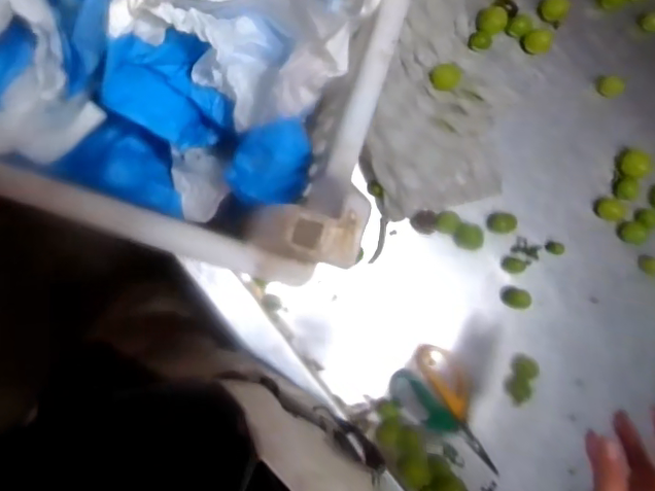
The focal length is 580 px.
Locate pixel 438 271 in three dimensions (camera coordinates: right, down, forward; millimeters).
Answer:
(111, 24, 625)

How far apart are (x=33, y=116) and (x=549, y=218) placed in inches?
20.33

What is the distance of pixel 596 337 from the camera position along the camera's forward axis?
660mm

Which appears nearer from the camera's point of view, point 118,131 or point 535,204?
point 118,131

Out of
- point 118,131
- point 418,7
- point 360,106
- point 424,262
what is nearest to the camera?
point 360,106

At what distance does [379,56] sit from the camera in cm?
35.9

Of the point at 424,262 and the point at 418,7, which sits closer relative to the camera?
the point at 418,7

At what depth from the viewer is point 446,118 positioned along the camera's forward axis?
0.590m

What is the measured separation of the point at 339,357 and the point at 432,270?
0.432 feet

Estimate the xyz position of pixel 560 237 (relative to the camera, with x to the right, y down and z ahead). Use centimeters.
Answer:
(23.9, -1.2, 64.4)

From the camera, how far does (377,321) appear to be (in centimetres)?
60.6

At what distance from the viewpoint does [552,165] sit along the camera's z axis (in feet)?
2.119

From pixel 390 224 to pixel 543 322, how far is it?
0.191m

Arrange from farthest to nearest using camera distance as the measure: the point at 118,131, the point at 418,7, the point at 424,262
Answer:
the point at 424,262
the point at 418,7
the point at 118,131

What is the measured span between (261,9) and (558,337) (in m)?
0.483

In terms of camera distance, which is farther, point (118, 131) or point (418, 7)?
point (418, 7)

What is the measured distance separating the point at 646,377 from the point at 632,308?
0.073 m

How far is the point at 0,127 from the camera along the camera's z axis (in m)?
0.339

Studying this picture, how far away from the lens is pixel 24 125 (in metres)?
0.346

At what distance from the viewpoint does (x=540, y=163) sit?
0.640 m

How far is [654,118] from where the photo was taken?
26.51 inches

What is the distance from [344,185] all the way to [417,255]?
0.282 meters

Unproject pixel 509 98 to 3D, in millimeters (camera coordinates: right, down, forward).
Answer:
(188, -157, 627)
